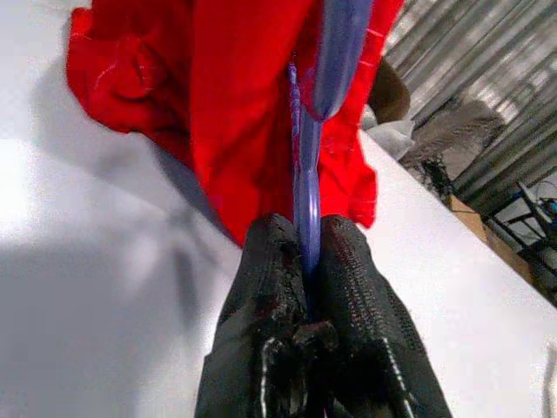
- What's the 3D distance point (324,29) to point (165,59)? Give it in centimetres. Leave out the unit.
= 20.5
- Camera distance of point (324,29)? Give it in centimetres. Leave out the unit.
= 5.4
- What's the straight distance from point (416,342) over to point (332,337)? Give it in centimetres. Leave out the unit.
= 1.4
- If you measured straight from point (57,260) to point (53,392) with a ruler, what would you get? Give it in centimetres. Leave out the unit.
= 5.3
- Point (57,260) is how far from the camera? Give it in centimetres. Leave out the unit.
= 15.2
